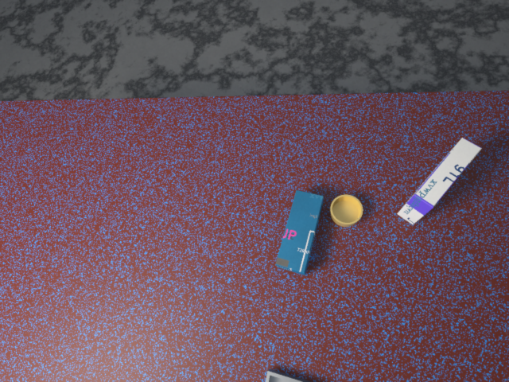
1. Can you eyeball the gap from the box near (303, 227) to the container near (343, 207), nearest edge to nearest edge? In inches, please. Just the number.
0.4
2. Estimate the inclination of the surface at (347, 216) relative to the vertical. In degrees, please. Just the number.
90
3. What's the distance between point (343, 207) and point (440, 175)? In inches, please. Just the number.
4.8
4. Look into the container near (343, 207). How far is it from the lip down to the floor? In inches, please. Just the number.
0.6
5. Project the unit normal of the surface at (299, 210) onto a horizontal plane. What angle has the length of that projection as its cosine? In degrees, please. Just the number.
90
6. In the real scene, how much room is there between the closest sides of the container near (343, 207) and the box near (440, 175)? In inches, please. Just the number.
1.8
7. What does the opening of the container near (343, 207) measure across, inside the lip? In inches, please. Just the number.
1.4
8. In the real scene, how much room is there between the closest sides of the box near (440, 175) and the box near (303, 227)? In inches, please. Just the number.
3.8
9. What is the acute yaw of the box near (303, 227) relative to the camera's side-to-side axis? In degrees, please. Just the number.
73
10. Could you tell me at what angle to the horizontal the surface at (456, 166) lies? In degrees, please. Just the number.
0
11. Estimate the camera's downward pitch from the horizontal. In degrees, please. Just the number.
67
